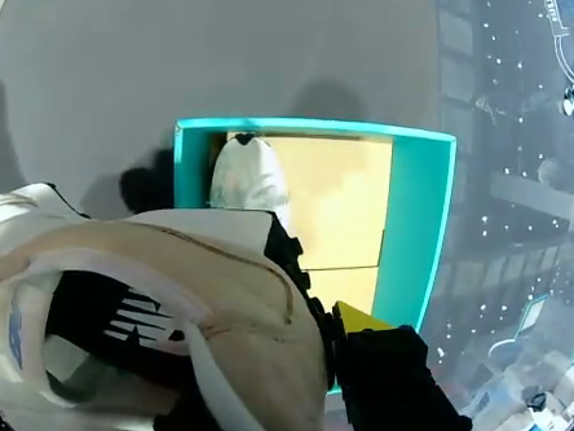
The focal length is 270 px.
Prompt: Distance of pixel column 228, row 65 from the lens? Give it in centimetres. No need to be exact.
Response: 34 cm

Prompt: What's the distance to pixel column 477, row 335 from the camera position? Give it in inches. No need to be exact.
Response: 22 in

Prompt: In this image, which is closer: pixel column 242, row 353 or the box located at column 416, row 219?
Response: pixel column 242, row 353

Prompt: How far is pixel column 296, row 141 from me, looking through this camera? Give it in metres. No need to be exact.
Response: 0.38 m

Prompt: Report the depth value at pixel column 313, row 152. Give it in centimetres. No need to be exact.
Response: 38 cm

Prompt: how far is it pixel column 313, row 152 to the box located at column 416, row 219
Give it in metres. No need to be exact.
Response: 0.17 m

